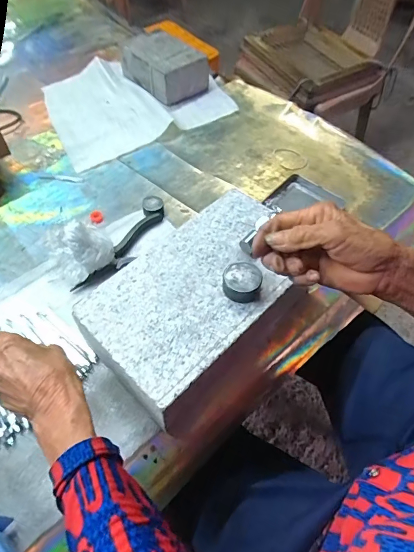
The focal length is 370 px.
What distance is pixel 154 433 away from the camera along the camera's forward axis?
0.375 m

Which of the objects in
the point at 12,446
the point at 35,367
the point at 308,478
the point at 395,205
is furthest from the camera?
the point at 395,205

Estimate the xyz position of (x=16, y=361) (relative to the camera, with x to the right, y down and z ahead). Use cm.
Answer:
(-16.4, 7.3, 31.9)

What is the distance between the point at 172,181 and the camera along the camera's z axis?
59.5 centimetres

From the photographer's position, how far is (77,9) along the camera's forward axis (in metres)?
1.073

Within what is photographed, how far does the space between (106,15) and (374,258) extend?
1105 mm

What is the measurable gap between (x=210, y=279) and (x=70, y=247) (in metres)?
0.181

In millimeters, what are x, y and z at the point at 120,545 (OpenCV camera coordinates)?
(-54, 169, 232)

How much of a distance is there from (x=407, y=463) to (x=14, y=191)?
0.632 m

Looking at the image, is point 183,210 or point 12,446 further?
point 183,210

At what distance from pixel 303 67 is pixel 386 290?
1160 millimetres

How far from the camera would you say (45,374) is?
312mm

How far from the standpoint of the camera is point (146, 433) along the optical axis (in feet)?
1.223

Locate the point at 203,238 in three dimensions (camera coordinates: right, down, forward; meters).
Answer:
(-0.004, -0.042, 0.422)

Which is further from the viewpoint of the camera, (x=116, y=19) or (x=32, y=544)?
(x=116, y=19)

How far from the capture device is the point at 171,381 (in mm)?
326

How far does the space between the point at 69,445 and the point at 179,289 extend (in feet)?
0.560

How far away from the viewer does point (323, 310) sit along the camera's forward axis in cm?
47.3

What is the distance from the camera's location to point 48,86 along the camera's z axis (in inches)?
30.75

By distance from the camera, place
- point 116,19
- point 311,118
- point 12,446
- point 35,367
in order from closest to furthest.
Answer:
point 35,367 < point 12,446 < point 311,118 < point 116,19

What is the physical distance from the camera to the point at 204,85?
77.1 cm

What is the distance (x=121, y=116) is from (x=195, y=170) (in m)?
0.223

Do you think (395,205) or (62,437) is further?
(395,205)
